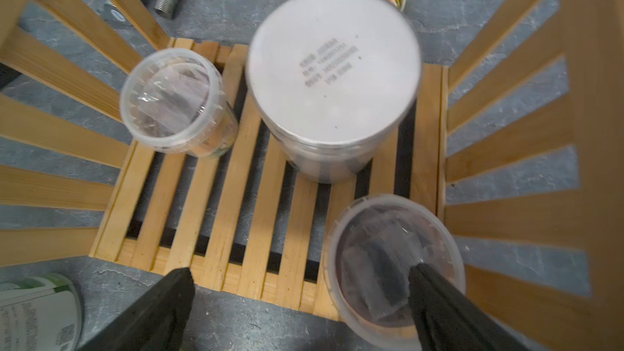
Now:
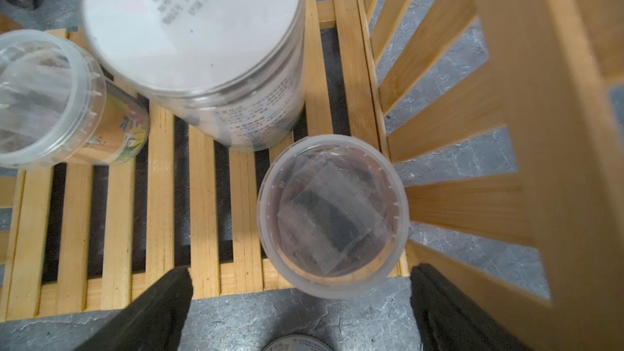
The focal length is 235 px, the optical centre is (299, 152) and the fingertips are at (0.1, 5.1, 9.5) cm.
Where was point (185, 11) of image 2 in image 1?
[323, 80]
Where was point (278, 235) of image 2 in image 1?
[339, 271]
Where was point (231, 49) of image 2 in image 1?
[352, 119]
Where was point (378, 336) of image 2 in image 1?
out of view
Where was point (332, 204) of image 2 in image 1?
[392, 260]
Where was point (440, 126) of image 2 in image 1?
[508, 222]
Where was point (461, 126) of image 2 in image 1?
[531, 232]
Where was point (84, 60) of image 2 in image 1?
[217, 79]
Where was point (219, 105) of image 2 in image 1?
[325, 154]
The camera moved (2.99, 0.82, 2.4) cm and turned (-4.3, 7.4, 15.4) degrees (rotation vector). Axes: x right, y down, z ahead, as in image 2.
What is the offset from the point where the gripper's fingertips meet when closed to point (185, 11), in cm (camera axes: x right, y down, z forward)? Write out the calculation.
Same point in image 1: (323, 80)
Lens distortion: small
Corrected for the turn = (323, 80) rotated by (4.3, -7.4, -15.4) degrees = (270, 61)
Disparity in x = 270 − 185 = 85 px
Pixels from centre = 270 − 299 = -29 px
Depth = (focal length × move right − pixels from centre × move ahead) / disparity = (235 × 2.99 − (-29) × 2.4) / 85 = (702.65 − (-69.6)) / 85 = 772.25 / 85 = 9.1 cm
Right of the camera ≈ -4.4 cm
Down from the camera ≈ -5.1 cm
From the fingertips = (right, down, depth) − fingertips = (-4.4, -5.1, 9.1) − (0.1, 5.1, 9.5) = (-4.5, -10.2, -0.4) cm
Between the fingers? no
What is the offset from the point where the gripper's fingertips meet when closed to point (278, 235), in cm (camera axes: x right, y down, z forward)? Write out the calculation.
Same point in image 1: (339, 271)
Lens distortion: small
Corrected for the turn = (339, 271) rotated by (4.3, -7.4, -15.4) degrees = (334, 238)
Disparity in x = 334 − 278 = 56 px
Pixels from centre = 334 − 299 = 35 px
Depth = (focal length × move right − pixels from centre × move ahead) / disparity = (235 × 2.99 − 35 × 2.4) / 56 = (702.65 − 84) / 56 = 618.65 / 56 = 11.0 cm
Right of the camera ≈ -1.0 cm
Down from the camera ≈ 3.7 cm
From the fingertips = (right, down, depth) − fingertips = (-1.0, 3.7, 11.0) − (0.1, 5.1, 9.5) = (-1.1, -1.4, 1.5) cm
Between the fingers? no
